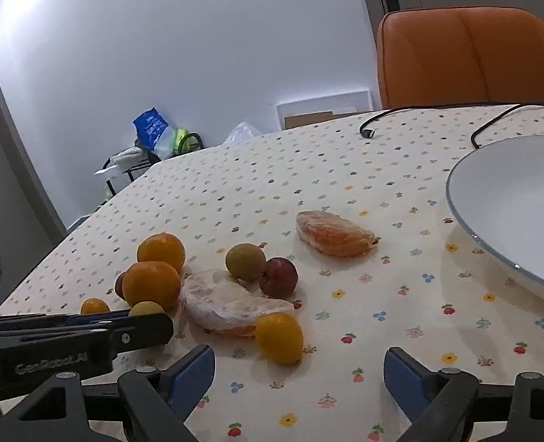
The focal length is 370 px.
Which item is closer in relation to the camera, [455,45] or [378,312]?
[378,312]

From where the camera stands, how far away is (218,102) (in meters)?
1.794

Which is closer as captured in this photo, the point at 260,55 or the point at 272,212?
the point at 272,212

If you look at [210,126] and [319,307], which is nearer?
[319,307]

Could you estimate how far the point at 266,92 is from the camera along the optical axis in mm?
1695

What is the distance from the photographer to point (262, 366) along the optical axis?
0.577 feet

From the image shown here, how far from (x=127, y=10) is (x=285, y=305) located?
2.032 m

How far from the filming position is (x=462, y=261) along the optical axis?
19.6cm

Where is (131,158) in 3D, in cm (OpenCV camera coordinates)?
(-77.6, -35.5, 192.4)

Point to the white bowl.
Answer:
[535, 214]

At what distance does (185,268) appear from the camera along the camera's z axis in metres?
0.284

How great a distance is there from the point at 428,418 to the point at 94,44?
90.96 inches

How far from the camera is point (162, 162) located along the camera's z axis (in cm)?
61.4

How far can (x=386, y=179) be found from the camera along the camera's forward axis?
311 mm

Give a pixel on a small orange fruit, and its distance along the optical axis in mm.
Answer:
(280, 338), 170 mm

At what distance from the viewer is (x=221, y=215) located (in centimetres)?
34.8

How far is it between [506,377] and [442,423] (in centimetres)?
9.6

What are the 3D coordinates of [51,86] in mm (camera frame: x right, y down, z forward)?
(-1470, -932, 2035)

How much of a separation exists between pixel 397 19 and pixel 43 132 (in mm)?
2542
